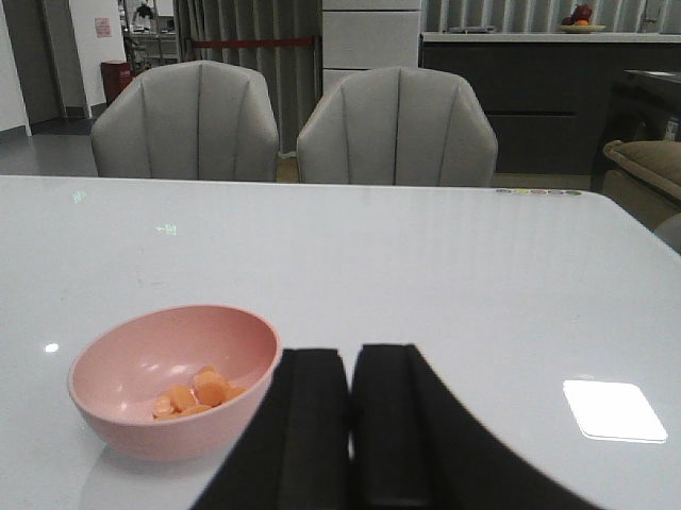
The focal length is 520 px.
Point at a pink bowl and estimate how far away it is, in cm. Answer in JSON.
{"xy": [152, 353], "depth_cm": 39.6}
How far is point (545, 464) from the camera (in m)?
0.34
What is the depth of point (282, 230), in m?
0.72
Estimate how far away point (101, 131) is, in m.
1.32
